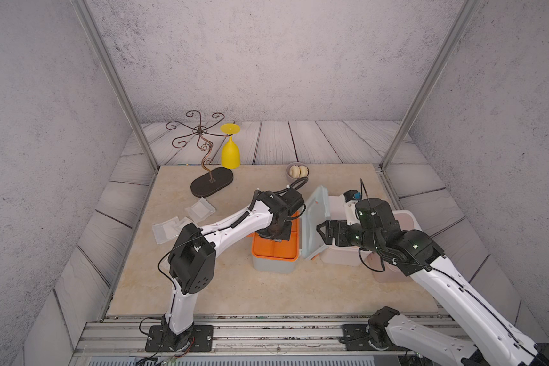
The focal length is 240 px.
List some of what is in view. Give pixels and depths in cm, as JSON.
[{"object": "aluminium base rail", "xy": [262, 335], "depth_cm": 76.2}, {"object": "yellow plastic wine glass", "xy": [230, 151], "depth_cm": 96.5}, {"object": "brown wire glass rack", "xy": [204, 183], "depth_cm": 115.0}]
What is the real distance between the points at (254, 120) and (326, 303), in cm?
77.7
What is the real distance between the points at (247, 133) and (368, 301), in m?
0.821
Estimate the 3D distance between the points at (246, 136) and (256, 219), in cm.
65.4
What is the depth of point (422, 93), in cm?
94.8
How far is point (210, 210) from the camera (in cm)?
106.3
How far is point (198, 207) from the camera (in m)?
1.068
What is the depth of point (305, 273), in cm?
88.4
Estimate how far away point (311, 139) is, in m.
1.161
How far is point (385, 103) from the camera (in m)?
1.014
